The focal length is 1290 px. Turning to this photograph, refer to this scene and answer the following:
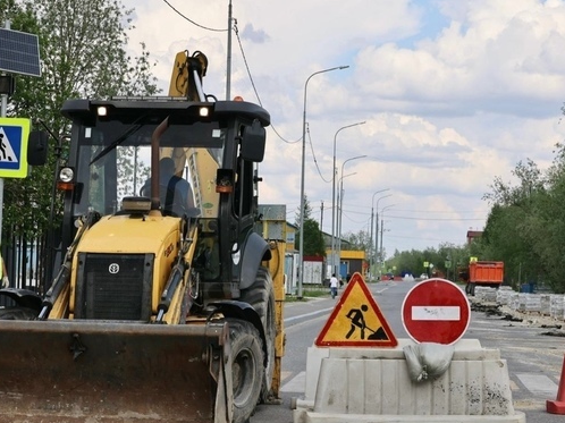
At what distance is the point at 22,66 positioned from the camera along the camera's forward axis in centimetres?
1972

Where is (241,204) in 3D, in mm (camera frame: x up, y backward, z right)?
(63, -12046, -386)

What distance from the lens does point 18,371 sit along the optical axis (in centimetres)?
976

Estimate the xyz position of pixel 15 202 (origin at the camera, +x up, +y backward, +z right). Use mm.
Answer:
(193, -27427, -5667)

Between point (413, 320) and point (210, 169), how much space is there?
2319mm

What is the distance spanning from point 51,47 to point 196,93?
1852cm

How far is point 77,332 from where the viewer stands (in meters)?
9.60

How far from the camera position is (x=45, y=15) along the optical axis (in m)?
33.7

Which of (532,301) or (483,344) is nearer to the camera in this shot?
(483,344)

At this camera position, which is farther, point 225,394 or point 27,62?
point 27,62

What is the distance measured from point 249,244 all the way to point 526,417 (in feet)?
10.7

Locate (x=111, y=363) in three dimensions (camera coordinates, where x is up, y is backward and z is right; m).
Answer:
(-1.14, -9.69, -1.28)

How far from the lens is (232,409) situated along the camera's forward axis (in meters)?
9.74

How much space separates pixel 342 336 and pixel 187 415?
3000mm

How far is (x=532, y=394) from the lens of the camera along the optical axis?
51.7ft

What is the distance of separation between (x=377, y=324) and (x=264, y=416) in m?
1.38

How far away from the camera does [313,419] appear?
1167 centimetres

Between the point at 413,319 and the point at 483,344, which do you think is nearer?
the point at 413,319

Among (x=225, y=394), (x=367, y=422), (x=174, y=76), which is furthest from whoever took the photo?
(x=174, y=76)

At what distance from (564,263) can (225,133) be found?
51.5 meters

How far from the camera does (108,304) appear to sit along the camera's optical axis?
412 inches

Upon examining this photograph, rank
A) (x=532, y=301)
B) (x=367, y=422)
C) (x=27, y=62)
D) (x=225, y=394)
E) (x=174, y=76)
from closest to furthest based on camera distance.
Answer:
(x=225, y=394) → (x=367, y=422) → (x=174, y=76) → (x=27, y=62) → (x=532, y=301)

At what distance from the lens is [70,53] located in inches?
1308
